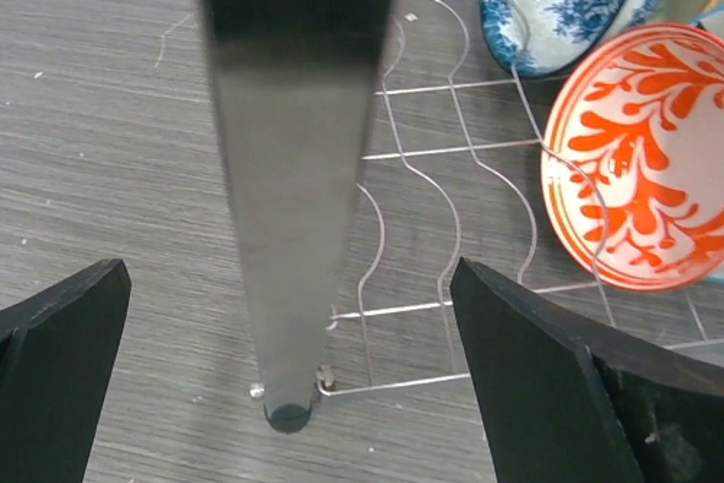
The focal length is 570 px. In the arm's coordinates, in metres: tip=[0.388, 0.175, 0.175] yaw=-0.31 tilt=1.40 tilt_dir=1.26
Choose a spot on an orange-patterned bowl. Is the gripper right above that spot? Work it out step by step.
Orange-patterned bowl: at (658, 119)
Going straight down, the gripper lands at: (294, 399)
Gap right in the picture: about 0.179 m
Gap up in the picture: about 0.116 m
Picture right, in the arm's axes = (cos(yaw), sin(yaw)) = (cos(-0.31), sin(-0.31)) = (0.952, -0.305)
Picture up, in the arm's axes = (-sin(yaw), cos(yaw)) = (0.305, 0.952)
Move = gap right * picture right + gap up * picture up = 0.179 * (0.952, -0.305) + 0.116 * (0.305, 0.952) = (0.206, 0.056) m
New position = tip + move = (0.388, 0.175) + (0.206, 0.056) = (0.594, 0.231) m
Length of the move = sqrt(0.206^2 + 0.056^2) = 0.213 m
Lined up (within 0.02 m)? 0.213 >= 0.02, so no
